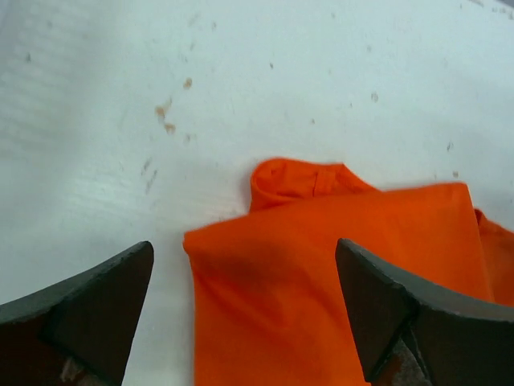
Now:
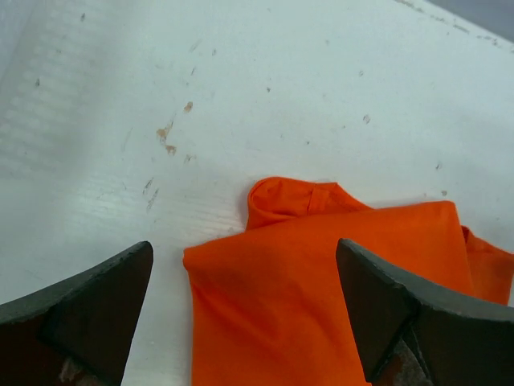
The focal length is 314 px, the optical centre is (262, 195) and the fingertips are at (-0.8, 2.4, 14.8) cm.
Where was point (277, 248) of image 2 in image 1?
[281, 231]
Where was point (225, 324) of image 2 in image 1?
[227, 310]
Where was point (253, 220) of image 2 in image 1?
[256, 202]
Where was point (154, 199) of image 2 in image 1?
[153, 180]
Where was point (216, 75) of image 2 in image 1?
[216, 51]
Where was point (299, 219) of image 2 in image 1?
[304, 202]
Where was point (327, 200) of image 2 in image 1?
[333, 182]
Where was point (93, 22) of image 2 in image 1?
out of view
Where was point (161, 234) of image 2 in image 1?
[160, 216]
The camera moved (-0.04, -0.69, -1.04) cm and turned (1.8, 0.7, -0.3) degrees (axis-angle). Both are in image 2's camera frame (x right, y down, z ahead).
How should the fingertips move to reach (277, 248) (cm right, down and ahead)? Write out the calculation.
In image 1: (281, 231)
Lens distortion: small
Without the rotation = (281, 231) rotated by (-1.8, -0.7, 0.3) degrees = (277, 241)
Shift in y = 241 − 248 = -7 px, too small to triangulate
Depth ≈ 22.5 cm
Right of the camera = (x − centre x) × depth / focal length = (277 − 262) × 22.5 / 314 = 1.1 cm
Down from the camera = (y − centre y) × depth / focal length = (248 − 195) × 22.5 / 314 = 3.8 cm
From the fingertips = (right, down, depth) − fingertips = (1.1, 3.8, 22.5) − (-0.8, 2.4, 14.8) = (1.9, 1.4, 7.7) cm
Between the fingers? no
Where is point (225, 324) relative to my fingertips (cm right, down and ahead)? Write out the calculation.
In image 1: (227, 310)
Lens distortion: small
Without the rotation = (227, 310) rotated by (-1.8, -0.7, 0.3) degrees = (222, 321)
Shift in x = 222 − 225 = -3 px, too small to triangulate
Depth ≈ 21.5 cm
Right of the camera = (x − centre x) × depth / focal length = (225 − 262) × 21.5 / 314 = -2.5 cm
Down from the camera = (y − centre y) × depth / focal length = (324 − 195) × 21.5 / 314 = 8.8 cm
From the fingertips = (right, down, depth) − fingertips = (-2.5, 8.8, 21.5) − (-0.8, 2.4, 14.8) = (-1.7, 6.4, 6.7) cm
Between the fingers? no
